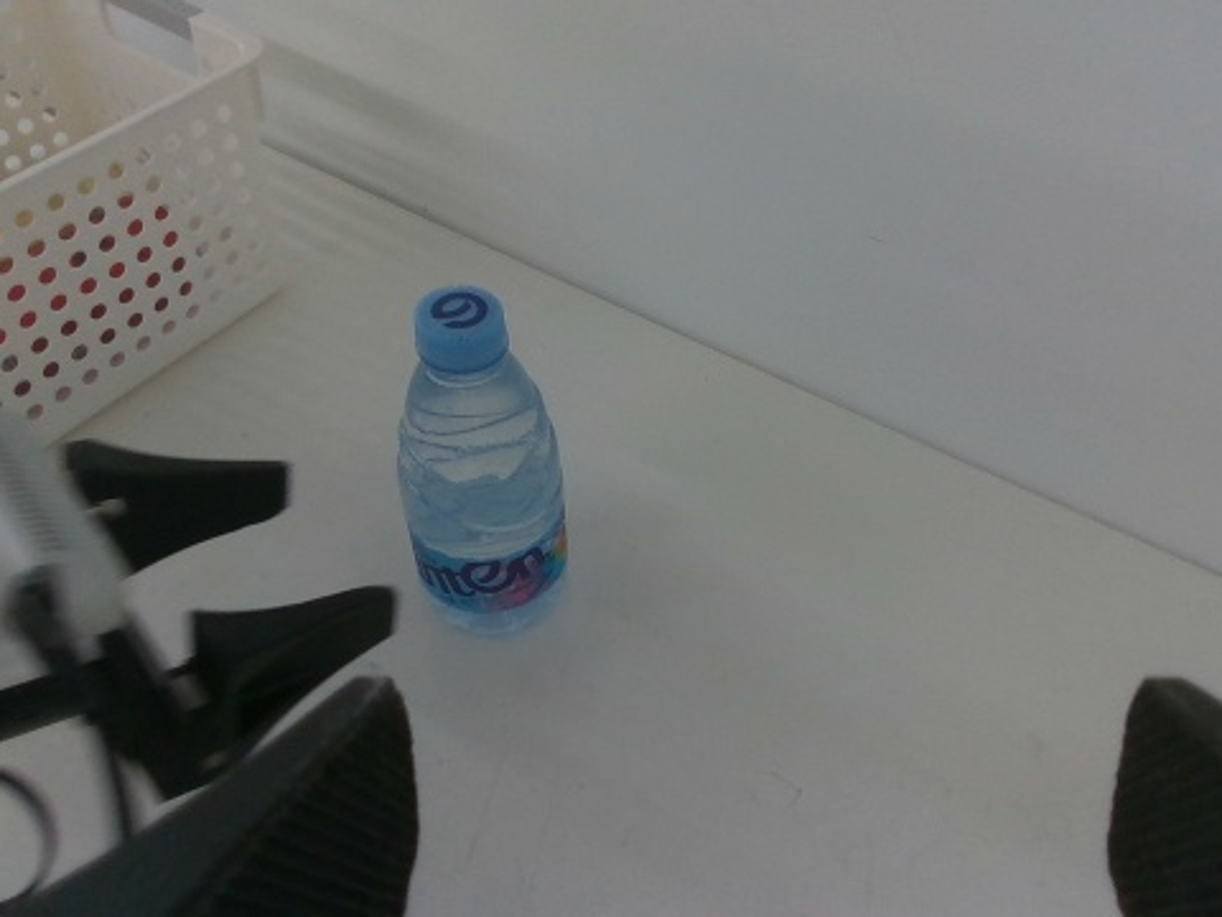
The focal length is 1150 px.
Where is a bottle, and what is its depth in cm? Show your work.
Location: (479, 477)
Endpoints: (399, 464), (558, 442)
Span in the image = sqrt((558 - 399)**2 + (464 - 442)**2) = 161 px
Real span ~ 6.1 cm
Distance = focal length * real span / span in the image = 1150 * 6.1 / 161 = 43.6 cm
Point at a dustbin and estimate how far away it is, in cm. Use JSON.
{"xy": [67, 217], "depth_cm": 51.5}
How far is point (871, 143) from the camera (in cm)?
53.1
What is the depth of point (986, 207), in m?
0.521
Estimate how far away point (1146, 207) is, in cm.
48.0
